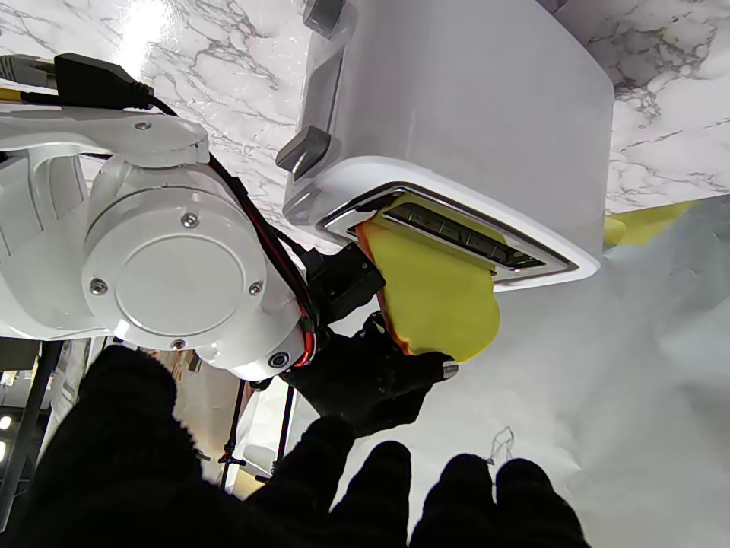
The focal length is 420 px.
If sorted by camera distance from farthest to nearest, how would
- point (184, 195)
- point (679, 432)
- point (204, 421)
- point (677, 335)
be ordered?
point (204, 421) → point (677, 335) → point (679, 432) → point (184, 195)

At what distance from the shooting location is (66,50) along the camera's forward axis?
1.323ft

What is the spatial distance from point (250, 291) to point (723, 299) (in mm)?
832

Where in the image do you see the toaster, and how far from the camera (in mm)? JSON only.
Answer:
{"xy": [464, 113], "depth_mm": 228}

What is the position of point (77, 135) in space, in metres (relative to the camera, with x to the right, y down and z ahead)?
(-0.126, -0.060, 0.179)

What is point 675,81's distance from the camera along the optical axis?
0.342m

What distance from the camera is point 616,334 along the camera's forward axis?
79.0 centimetres

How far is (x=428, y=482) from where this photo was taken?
861 mm

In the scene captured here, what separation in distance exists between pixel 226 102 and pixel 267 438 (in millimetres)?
1271

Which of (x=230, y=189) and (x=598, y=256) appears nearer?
(x=230, y=189)

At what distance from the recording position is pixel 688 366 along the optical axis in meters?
0.711

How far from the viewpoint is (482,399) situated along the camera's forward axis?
85.2 centimetres

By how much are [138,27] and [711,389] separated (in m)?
0.911

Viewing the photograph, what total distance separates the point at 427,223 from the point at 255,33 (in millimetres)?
233

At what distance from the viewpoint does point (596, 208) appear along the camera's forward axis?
0.292m

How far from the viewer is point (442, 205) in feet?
0.790

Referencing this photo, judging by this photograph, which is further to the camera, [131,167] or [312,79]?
[312,79]

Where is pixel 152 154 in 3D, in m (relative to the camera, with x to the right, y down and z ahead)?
(-0.096, -0.053, 0.185)

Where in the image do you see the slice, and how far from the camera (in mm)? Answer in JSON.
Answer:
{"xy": [436, 293], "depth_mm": 330}
